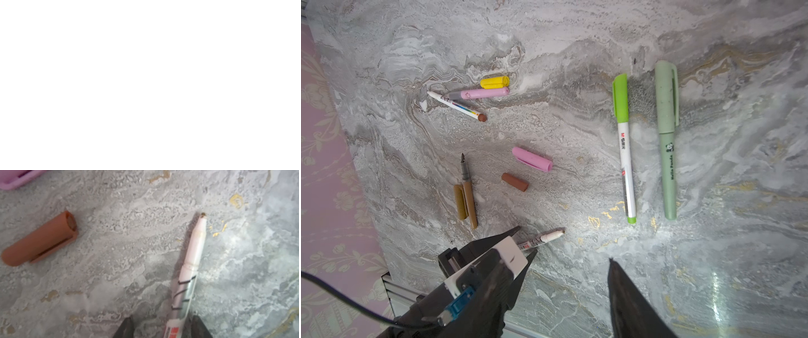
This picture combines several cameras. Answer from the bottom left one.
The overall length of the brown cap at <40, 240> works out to 0.042 metres.
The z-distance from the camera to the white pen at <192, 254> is 0.087 metres.
